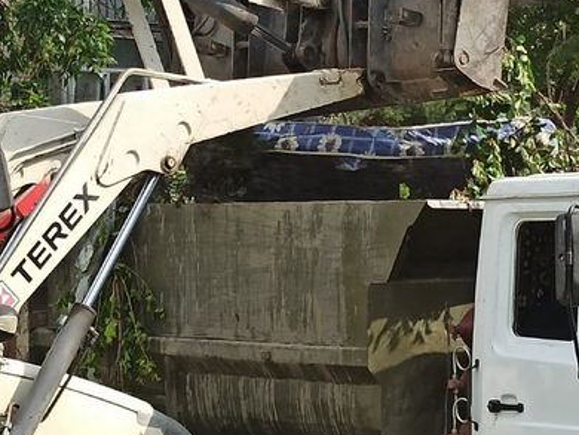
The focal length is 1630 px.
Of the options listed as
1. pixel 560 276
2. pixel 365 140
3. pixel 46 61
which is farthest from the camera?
pixel 46 61

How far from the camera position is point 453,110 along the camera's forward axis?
12.8 m

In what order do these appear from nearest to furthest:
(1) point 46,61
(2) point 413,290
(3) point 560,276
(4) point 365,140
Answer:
(3) point 560,276
(2) point 413,290
(4) point 365,140
(1) point 46,61

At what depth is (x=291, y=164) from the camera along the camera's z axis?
28.8 ft

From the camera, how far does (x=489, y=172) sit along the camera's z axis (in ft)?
27.4

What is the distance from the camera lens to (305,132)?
29.0ft

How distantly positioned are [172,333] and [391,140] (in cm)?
158

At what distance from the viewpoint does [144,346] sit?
8304mm

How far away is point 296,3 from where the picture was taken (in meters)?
8.17

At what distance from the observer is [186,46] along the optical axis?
7.79 m

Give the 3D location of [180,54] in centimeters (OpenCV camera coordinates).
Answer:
(-51, -77, 777)

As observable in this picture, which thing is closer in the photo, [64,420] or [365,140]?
[64,420]

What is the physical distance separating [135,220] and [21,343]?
1070mm

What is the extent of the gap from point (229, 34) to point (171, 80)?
106cm

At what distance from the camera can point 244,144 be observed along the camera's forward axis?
876cm

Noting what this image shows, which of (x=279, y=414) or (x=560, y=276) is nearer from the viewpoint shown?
(x=560, y=276)

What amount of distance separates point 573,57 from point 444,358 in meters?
5.76

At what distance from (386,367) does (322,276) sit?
1.81 feet

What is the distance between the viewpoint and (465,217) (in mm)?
7372

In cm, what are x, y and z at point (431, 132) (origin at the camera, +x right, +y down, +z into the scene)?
(77, -46, 891)

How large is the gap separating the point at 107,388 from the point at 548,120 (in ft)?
9.55

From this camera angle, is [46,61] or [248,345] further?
[46,61]

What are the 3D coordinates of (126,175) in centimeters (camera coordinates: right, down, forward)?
(-71, -18, 724)
